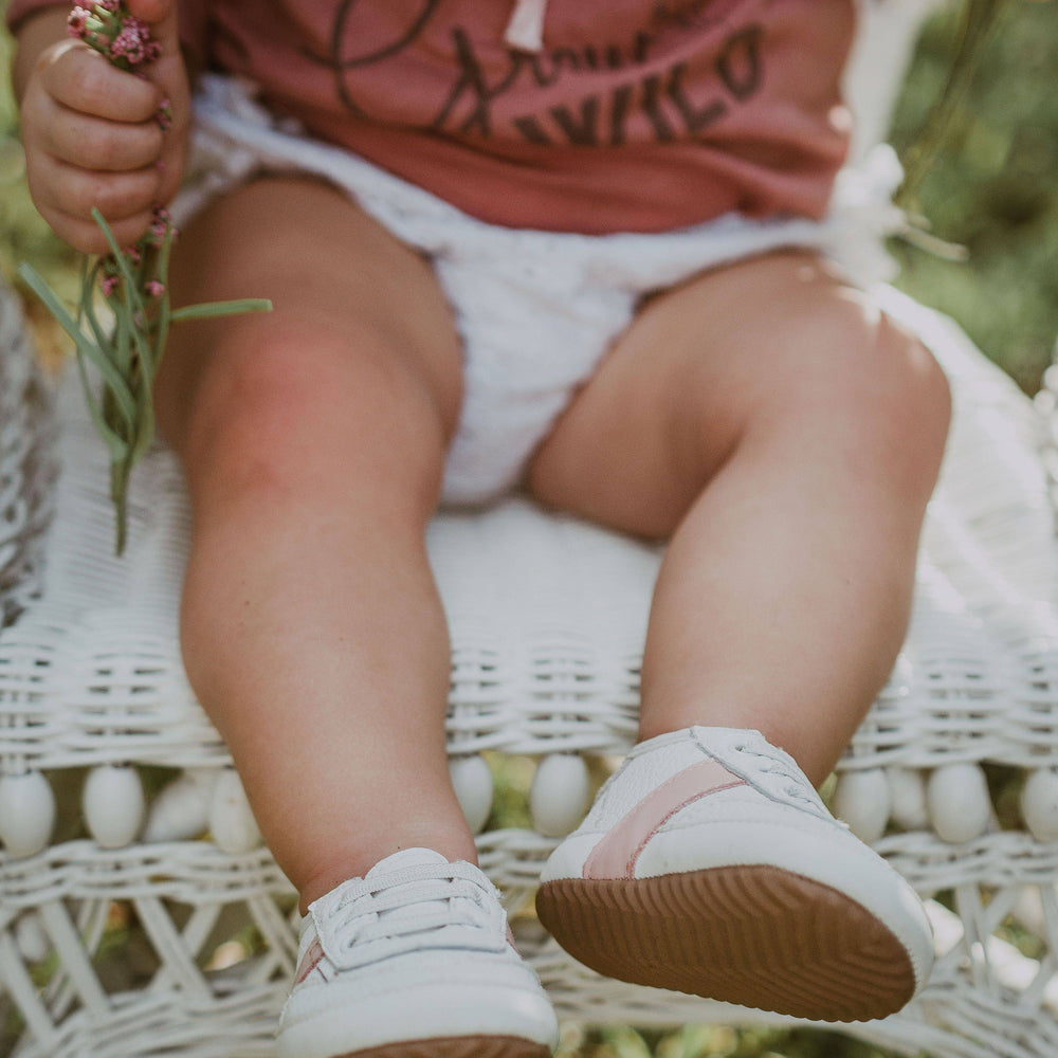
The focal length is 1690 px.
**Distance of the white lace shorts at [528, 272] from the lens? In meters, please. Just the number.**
0.624

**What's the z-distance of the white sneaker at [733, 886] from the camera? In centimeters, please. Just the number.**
43.1

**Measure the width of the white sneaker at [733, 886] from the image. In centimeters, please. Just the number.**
6.7

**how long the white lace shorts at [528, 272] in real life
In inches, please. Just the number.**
10.5

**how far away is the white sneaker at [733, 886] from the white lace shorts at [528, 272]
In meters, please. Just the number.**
0.274

